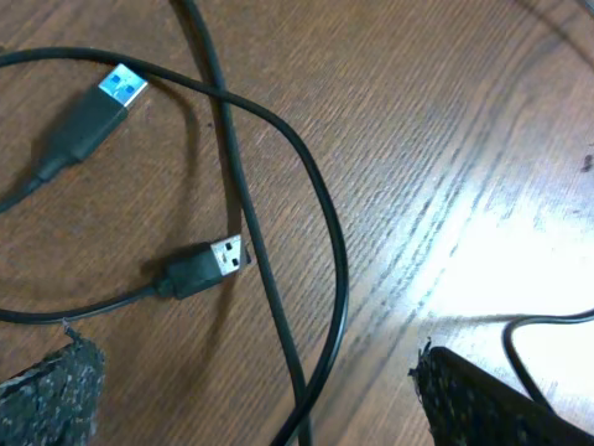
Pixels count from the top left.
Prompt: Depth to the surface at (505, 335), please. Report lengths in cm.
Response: 17.6cm

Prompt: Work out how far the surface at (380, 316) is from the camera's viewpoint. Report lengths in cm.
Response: 16.1cm

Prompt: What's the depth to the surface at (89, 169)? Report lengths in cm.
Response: 13.8cm

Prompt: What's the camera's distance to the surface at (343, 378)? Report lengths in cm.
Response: 15.3cm

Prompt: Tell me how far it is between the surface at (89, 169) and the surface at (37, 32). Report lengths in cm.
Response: 5.5cm

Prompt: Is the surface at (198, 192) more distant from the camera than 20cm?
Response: no

